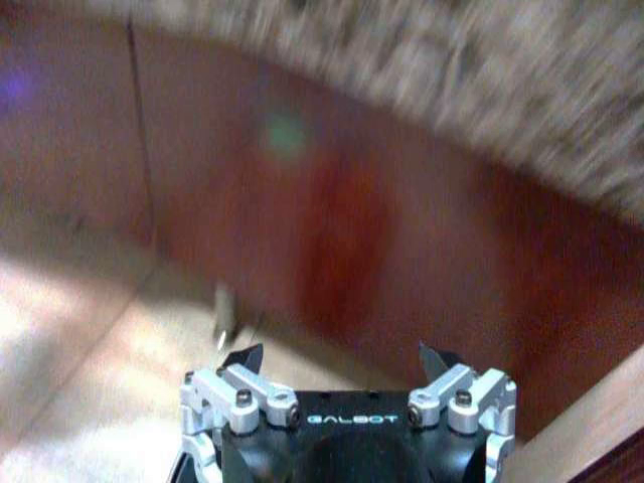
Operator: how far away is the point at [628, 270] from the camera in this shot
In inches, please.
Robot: Roughly 15.4 inches from the viewpoint.
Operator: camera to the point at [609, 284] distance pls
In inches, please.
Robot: Around 15.9 inches.
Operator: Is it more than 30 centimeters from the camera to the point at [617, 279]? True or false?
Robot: true
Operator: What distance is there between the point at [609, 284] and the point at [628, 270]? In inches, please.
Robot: Around 0.9 inches, point to point.
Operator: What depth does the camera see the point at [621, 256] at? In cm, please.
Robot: The camera is 38.6 centimeters from the point at [621, 256].
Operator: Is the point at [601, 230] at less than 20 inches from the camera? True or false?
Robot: true
